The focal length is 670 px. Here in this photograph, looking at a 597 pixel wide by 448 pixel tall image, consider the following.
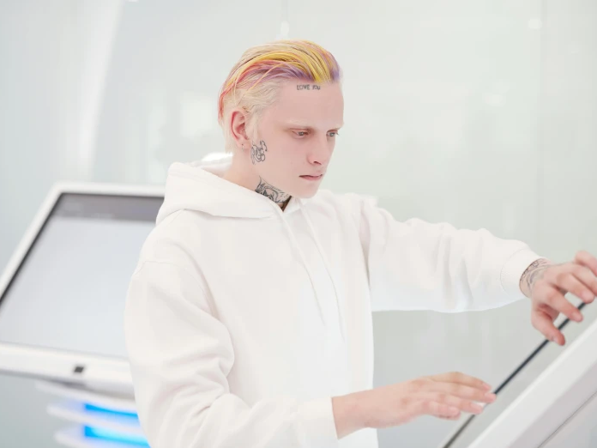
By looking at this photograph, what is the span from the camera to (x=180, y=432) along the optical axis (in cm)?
97

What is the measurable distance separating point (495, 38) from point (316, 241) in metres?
1.18

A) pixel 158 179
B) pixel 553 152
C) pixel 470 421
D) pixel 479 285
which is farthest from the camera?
pixel 158 179

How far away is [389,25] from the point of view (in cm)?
229

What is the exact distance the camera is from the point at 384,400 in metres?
0.89

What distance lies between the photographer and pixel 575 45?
6.83 feet

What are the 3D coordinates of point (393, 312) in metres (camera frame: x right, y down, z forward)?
(0.33, 0.31, 2.33)

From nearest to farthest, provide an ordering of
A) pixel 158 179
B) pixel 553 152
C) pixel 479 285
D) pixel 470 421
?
pixel 470 421 → pixel 479 285 → pixel 553 152 → pixel 158 179

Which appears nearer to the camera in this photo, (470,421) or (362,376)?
(470,421)

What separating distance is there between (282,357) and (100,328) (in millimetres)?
1158

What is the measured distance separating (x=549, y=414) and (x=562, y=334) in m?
0.27

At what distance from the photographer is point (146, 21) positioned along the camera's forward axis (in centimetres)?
261

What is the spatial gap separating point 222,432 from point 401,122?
61.7 inches

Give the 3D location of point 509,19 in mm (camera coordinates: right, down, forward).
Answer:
(671, -652, 2145)

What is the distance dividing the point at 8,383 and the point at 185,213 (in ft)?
7.43

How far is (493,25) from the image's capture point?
85.0 inches

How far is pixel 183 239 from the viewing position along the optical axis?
1.17 metres

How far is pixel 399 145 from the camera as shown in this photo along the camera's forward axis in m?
2.30

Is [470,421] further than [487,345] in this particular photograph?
No

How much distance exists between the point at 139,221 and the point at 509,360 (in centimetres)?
135

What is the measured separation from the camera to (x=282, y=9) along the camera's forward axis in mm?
2416

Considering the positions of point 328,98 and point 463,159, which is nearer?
point 328,98

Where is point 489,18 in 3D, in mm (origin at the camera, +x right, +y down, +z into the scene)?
(613, -660, 2162)
